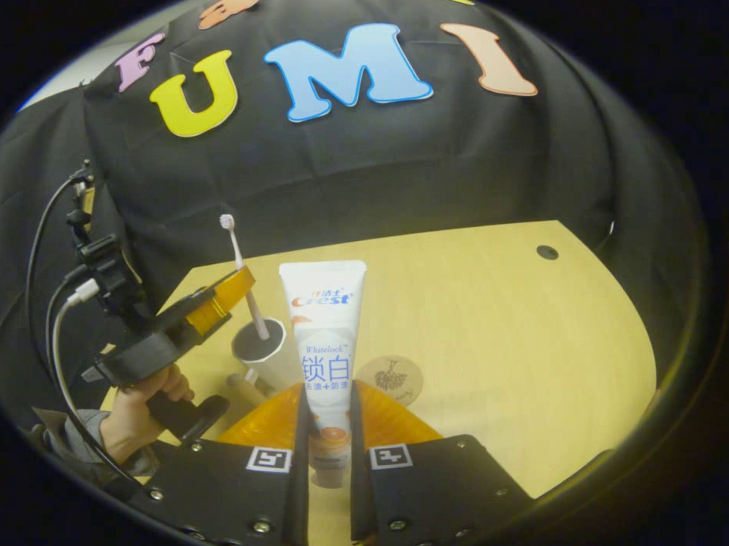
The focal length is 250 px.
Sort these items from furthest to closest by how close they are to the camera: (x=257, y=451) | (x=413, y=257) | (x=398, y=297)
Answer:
(x=413, y=257), (x=398, y=297), (x=257, y=451)

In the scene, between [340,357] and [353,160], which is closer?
[340,357]

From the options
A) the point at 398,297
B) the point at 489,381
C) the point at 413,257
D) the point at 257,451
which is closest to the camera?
the point at 257,451

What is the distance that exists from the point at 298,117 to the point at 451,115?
36.3cm

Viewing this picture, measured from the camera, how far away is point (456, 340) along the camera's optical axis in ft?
1.14

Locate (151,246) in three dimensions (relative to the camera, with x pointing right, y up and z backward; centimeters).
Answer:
(-83.2, 13.0, -70.9)

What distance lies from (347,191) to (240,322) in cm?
43.2

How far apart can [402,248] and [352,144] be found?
304 mm

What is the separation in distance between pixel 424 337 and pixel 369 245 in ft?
1.00

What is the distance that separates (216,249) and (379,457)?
0.84 m

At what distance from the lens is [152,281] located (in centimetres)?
81.2

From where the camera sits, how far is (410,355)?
0.34m

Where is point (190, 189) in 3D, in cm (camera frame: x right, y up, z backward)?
(-52.3, 30.3, -58.5)

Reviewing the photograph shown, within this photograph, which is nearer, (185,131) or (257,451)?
(257,451)

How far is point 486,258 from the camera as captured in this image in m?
0.48

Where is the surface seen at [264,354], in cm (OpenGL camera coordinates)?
(-12.9, -12.3, -29.3)

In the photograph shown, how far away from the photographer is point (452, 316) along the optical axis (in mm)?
384

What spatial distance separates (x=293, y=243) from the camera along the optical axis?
0.70 metres

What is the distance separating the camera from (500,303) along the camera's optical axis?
381 mm

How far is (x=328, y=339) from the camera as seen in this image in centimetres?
10.4

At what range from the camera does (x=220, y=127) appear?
476 millimetres

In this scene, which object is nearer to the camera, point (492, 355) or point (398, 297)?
point (492, 355)

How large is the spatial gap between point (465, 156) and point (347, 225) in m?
0.38
